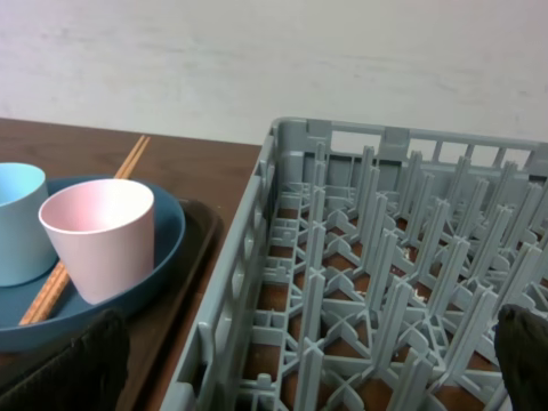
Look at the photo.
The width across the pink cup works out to 3 in.
